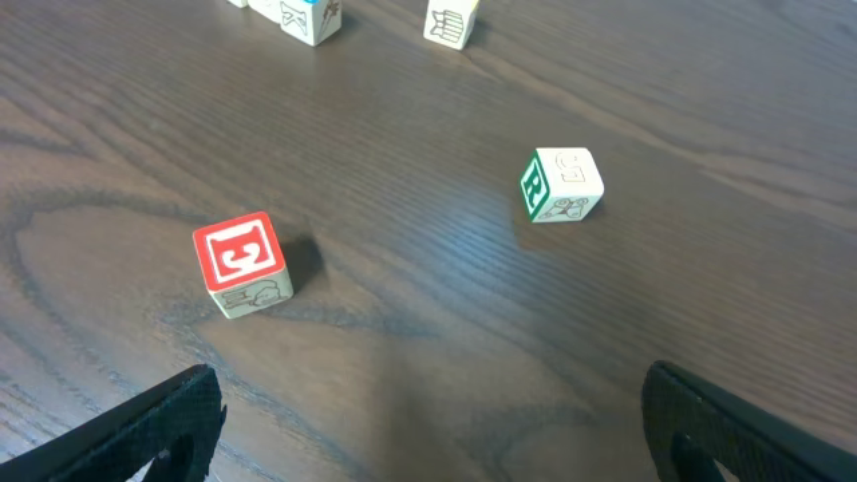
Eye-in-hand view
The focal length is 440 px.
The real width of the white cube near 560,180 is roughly 1.6 in.
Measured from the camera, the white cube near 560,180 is 8.6 in away.
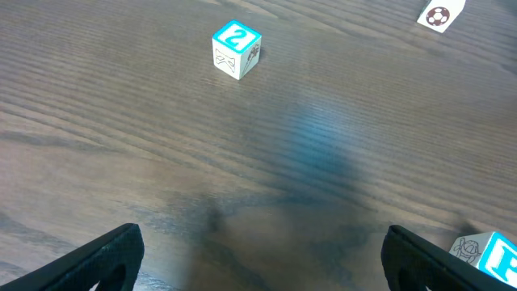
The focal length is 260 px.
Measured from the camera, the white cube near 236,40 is 8.1 in away.
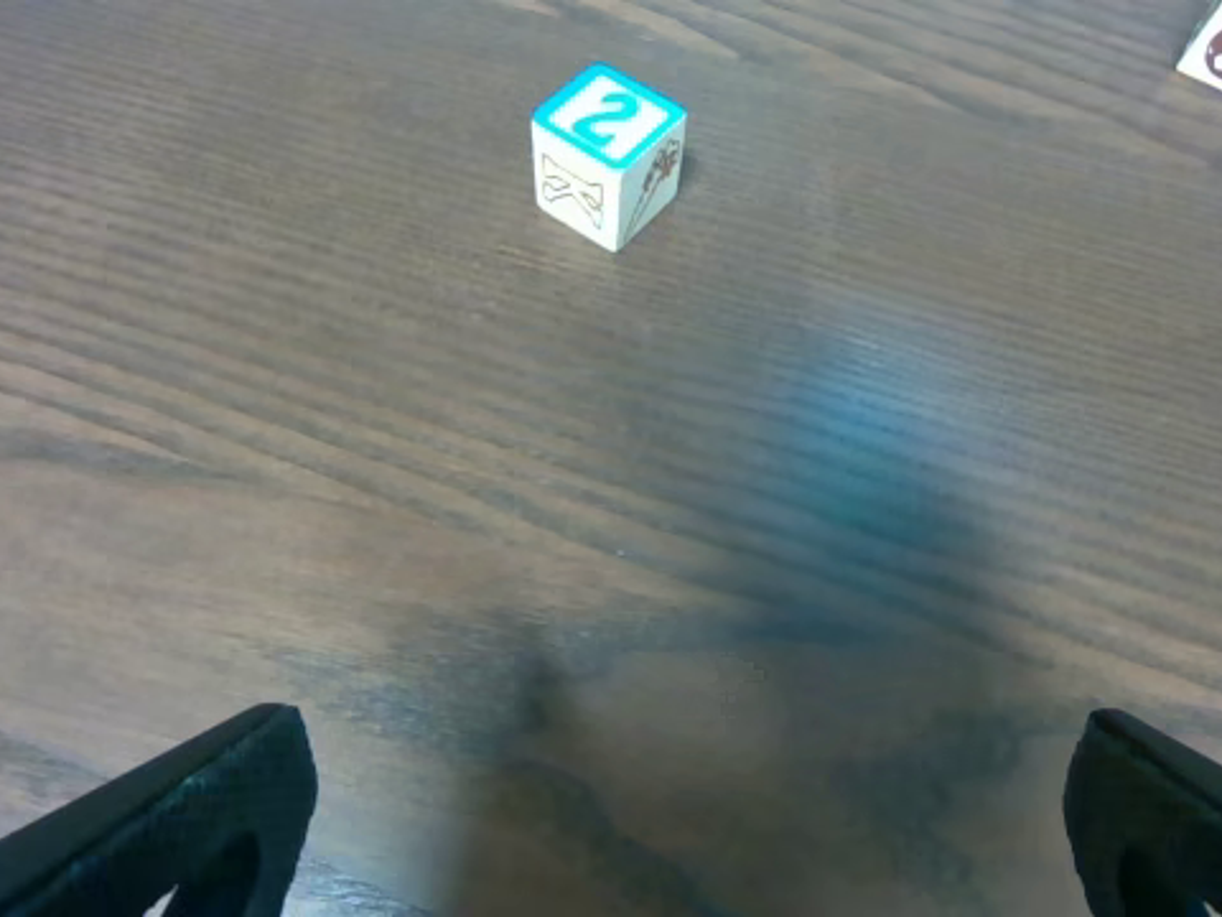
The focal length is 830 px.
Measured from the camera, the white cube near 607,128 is 8.1 in away.
